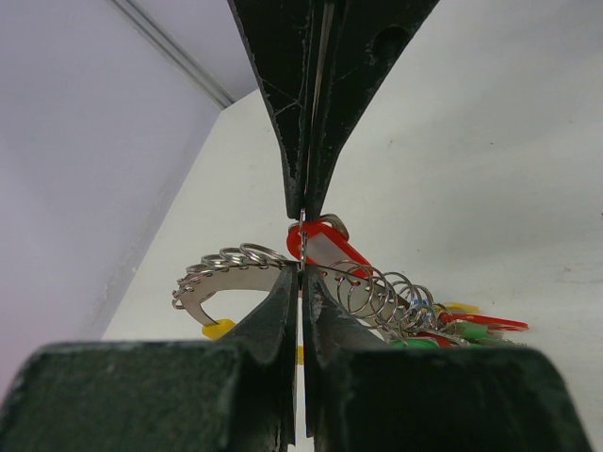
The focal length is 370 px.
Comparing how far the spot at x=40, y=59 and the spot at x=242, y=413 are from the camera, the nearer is the spot at x=242, y=413.
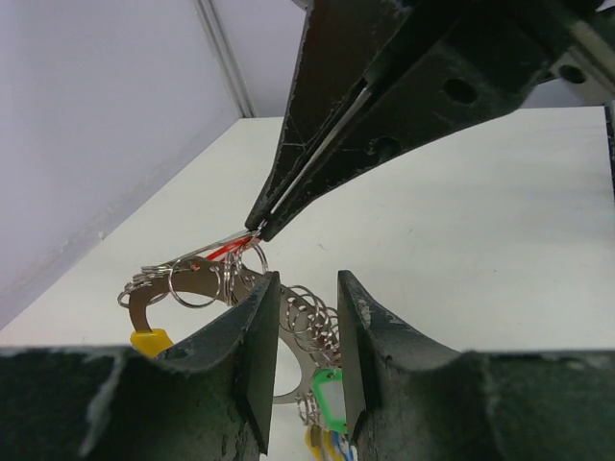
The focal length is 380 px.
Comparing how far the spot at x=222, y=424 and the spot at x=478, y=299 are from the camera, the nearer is the spot at x=222, y=424.
